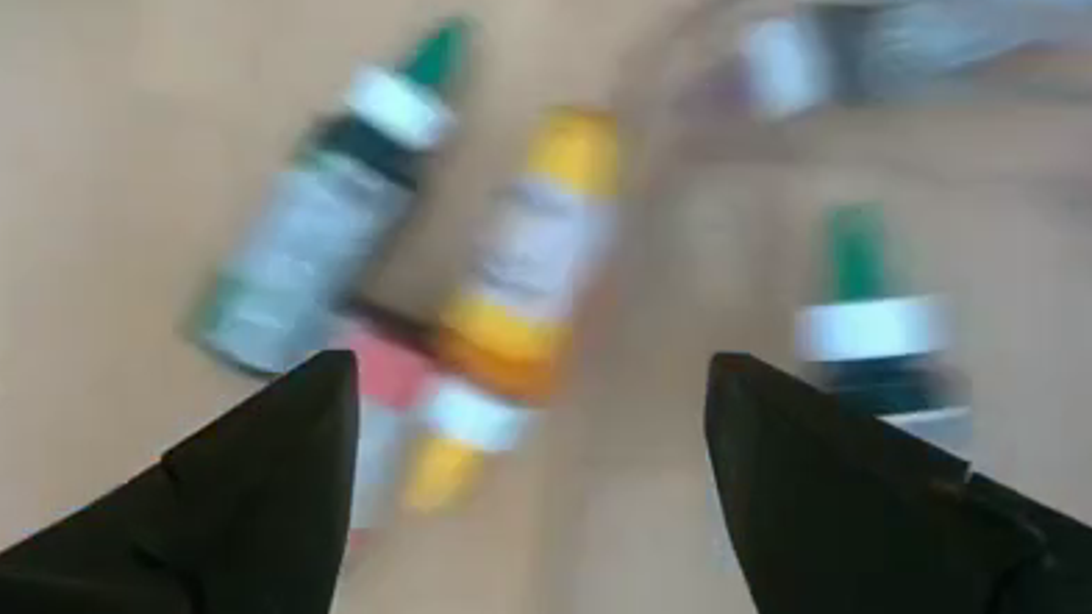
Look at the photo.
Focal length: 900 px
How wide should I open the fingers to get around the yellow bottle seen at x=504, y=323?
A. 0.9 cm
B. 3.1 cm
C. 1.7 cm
B
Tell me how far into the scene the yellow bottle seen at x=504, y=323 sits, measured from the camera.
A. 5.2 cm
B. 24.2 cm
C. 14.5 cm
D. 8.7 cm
B
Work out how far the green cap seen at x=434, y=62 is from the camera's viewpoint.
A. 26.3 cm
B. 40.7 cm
A
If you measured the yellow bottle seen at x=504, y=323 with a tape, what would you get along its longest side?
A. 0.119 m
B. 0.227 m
A
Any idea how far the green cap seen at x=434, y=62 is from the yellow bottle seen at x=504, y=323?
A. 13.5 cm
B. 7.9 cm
B
